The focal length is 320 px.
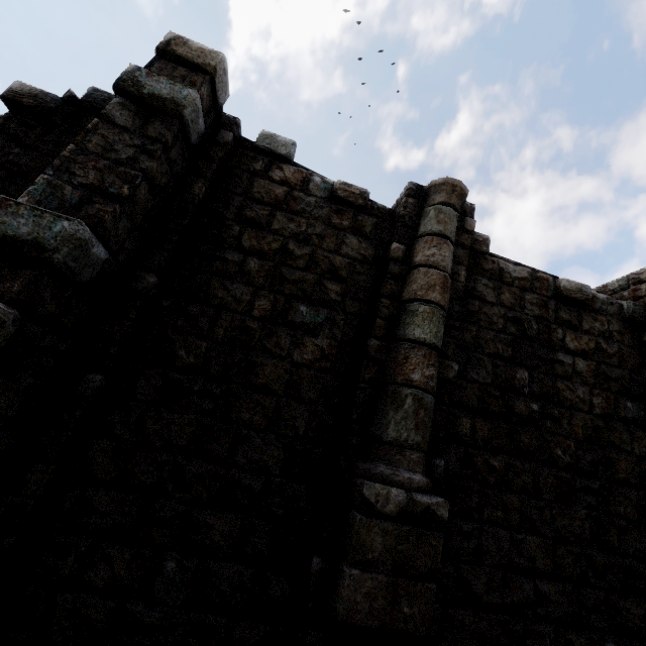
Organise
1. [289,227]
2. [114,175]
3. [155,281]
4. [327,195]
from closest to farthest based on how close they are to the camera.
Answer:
[114,175]
[155,281]
[289,227]
[327,195]

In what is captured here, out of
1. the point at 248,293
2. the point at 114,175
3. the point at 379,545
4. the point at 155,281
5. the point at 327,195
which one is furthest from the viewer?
the point at 327,195

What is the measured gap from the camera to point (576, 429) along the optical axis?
510 centimetres

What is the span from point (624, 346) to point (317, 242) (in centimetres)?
579

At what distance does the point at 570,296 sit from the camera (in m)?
5.77

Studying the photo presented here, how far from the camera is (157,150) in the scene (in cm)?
377

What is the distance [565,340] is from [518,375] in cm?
126

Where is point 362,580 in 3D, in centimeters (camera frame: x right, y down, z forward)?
(39, 251, 314)

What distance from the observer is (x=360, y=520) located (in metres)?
3.30

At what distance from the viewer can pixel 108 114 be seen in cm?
373

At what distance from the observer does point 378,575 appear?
3.19m

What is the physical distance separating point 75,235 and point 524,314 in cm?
633

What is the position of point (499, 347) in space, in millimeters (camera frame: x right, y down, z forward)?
(2878, 404, 5277)

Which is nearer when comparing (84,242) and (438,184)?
(84,242)

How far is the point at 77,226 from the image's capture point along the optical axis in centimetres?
286

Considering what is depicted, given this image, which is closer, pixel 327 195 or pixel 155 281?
pixel 155 281

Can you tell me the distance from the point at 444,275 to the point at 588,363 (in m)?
3.19

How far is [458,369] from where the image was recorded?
500cm

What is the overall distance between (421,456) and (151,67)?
597 cm

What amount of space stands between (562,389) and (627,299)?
2.83 meters

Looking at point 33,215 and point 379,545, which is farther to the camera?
point 379,545

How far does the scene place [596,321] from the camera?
5848 millimetres

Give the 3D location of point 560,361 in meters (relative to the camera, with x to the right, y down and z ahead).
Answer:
(4.00, 0.65, 5.43)
